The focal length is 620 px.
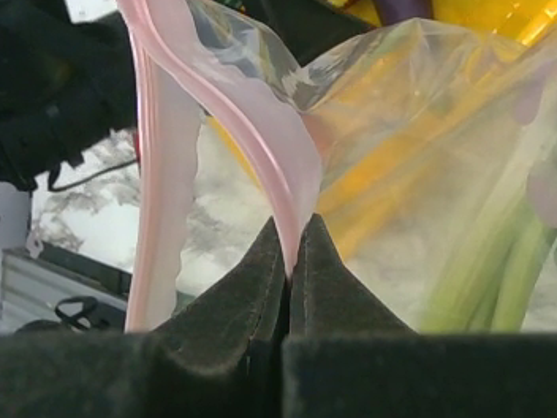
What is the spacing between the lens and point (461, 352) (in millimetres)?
33

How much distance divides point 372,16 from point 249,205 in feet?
0.679

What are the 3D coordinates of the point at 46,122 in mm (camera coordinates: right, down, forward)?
(-106, -40, 291)

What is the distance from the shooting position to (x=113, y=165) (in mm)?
696

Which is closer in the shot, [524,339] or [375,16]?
[524,339]

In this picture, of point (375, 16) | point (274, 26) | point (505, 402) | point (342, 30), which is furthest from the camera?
point (375, 16)

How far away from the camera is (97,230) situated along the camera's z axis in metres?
0.723

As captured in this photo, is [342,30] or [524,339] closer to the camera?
[524,339]

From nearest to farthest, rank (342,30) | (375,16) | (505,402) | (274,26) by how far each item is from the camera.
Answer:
1. (505,402)
2. (274,26)
3. (342,30)
4. (375,16)

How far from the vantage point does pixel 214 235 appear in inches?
23.65

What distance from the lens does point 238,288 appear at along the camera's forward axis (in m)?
0.099

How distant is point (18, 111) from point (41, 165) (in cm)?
3.1

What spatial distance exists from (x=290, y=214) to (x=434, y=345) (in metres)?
0.089

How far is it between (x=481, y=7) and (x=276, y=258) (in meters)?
0.359

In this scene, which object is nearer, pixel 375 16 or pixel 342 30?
pixel 342 30

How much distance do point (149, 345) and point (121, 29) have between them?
0.958 ft

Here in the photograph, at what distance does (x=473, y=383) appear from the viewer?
0.106 feet

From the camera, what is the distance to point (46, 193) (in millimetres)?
786

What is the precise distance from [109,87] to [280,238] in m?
0.204

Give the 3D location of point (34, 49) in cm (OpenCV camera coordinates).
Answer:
(-9.8, -6.4, 25.0)

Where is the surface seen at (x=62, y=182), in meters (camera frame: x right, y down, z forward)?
(-0.257, -0.033, 0.760)

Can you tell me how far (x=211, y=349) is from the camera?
75 mm

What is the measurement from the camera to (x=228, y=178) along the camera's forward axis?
22.94 inches
